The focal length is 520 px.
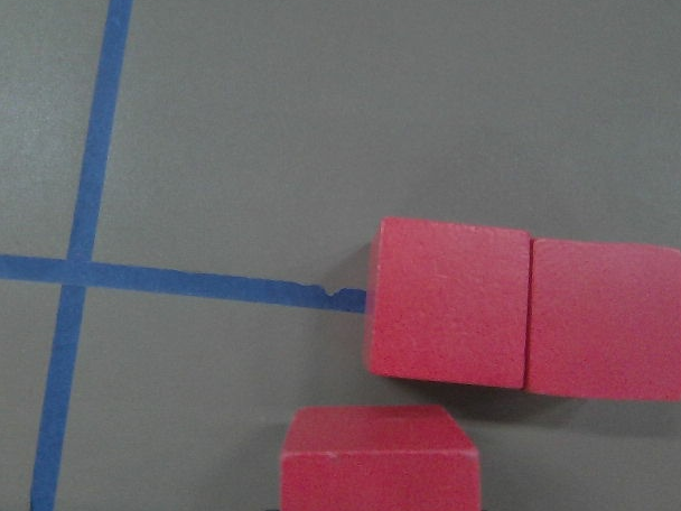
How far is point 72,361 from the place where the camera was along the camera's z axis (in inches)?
8.14

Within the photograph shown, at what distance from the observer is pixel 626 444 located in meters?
0.21

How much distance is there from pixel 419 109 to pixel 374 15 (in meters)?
0.05

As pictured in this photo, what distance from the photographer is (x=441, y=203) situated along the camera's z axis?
0.22 metres

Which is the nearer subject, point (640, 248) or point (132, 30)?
point (640, 248)

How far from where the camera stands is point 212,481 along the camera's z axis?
20.3 cm

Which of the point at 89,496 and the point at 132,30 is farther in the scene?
the point at 132,30

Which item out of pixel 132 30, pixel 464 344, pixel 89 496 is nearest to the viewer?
pixel 464 344

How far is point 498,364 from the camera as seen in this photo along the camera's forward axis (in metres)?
0.16

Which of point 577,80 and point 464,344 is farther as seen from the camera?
point 577,80

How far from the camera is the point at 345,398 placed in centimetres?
20.9

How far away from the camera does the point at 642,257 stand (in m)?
0.17

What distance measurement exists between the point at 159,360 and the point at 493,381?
0.422ft

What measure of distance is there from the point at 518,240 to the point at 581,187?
7.6 cm

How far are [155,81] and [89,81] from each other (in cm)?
2.8

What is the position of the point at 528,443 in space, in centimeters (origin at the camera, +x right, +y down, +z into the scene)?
(7.5, 7.5, 20.8)

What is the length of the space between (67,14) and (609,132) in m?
0.24

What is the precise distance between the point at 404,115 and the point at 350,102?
24 millimetres

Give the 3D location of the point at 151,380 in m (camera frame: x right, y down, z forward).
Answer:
(-0.075, 0.050, 0.207)

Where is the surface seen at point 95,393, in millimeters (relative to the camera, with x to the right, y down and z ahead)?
(-97, 55, 206)

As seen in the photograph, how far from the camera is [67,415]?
0.20 m

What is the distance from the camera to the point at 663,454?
0.21 meters

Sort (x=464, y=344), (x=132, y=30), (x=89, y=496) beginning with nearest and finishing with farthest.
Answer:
(x=464, y=344) < (x=89, y=496) < (x=132, y=30)
